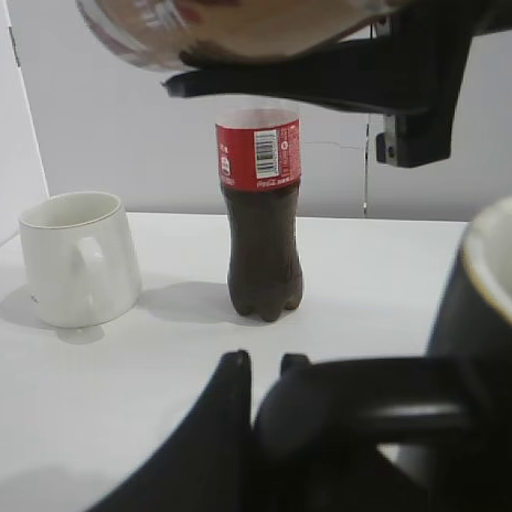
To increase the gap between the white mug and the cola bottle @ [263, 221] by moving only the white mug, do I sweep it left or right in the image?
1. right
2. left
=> 2
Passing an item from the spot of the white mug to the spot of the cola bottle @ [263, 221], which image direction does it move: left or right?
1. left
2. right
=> 2
